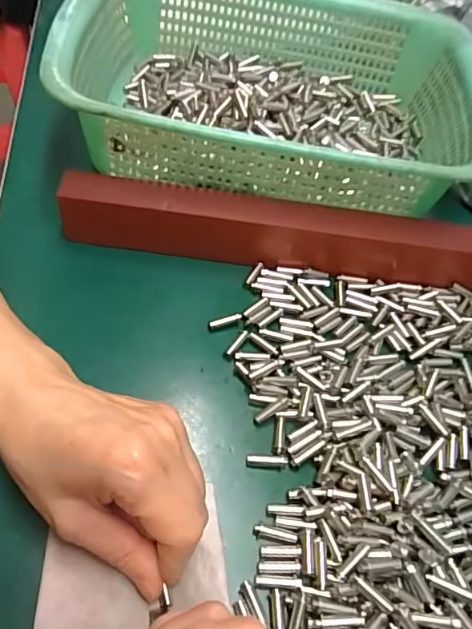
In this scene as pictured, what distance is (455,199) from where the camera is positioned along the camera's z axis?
1.374 ft

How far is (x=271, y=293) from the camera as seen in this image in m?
0.32

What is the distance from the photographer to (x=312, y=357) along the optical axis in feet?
0.97

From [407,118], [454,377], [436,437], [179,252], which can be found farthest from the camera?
[407,118]

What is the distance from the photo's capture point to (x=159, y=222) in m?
0.31

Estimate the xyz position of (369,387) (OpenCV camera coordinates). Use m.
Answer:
(0.075, 0.043, 0.278)

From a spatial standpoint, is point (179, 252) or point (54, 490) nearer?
point (54, 490)

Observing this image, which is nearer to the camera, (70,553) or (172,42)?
(70,553)

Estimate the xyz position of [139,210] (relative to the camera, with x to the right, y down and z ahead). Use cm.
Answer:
(-6.1, -6.3, 30.8)

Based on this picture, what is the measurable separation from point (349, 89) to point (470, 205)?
15.1cm

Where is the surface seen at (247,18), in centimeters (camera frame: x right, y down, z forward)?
(0.8, -24.7, 44.7)

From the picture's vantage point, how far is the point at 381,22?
43.8 cm

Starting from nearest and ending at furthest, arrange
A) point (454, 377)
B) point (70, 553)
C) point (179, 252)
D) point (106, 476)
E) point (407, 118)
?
point (106, 476) < point (70, 553) < point (454, 377) < point (179, 252) < point (407, 118)

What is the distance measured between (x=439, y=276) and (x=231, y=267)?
0.471 ft

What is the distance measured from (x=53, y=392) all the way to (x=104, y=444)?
44 millimetres

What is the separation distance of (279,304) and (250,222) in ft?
0.18

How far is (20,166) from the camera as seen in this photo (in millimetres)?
378

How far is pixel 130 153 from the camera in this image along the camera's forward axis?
32.8cm

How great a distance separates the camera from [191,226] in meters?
0.32

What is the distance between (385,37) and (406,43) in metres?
0.02

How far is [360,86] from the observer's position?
47.1 centimetres
